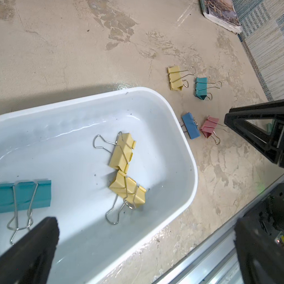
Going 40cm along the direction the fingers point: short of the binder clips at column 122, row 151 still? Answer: no
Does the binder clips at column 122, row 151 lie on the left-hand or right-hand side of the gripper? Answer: left
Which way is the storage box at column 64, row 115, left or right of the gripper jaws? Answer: left
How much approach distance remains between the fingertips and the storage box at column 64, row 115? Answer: around 13.1cm
